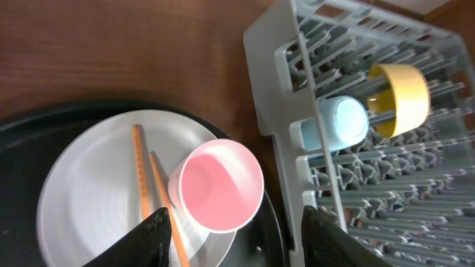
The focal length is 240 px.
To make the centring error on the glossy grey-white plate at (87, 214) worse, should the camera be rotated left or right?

right

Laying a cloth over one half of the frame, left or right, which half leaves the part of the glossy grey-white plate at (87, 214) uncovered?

right

